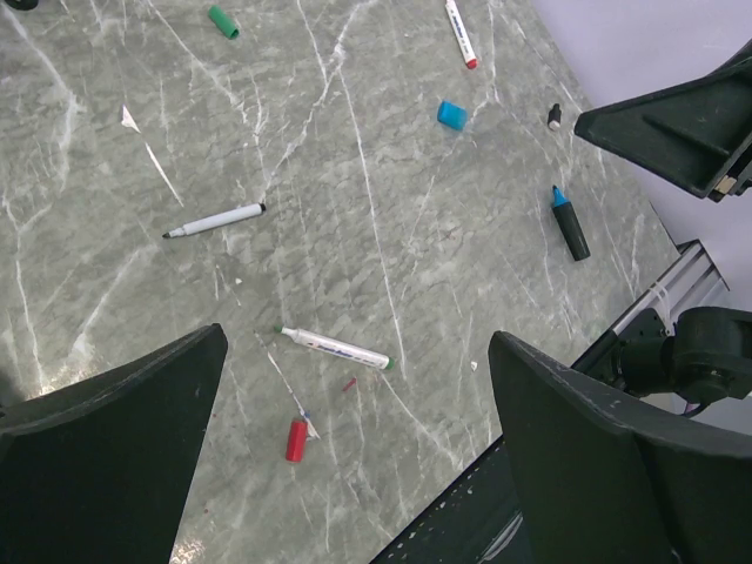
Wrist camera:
[request] In a swap of the green-ended white pen located at [335, 347] and the black-tipped white pen located at [220, 220], is the green-ended white pen located at [335, 347]'s trip across the image toward the right or left?
[reply] left
[request] Splitting the image with a vertical line between the blue cap located at [452, 116] and the red cap located at [299, 428], is the blue cap located at [452, 116] in the right or left part?
[reply] right
[request] Suppose a robot labels objects in order along a horizontal pass, and the blue cap located at [452, 116] gets a later label than the black-tipped white pen located at [220, 220]. Did it start at the left or right?
[reply] left
[request] In a coordinate system for this image where y increases upward, would the red cap located at [299, 428] get a lower y value than the black-tipped white pen located at [220, 220]?
[reply] yes
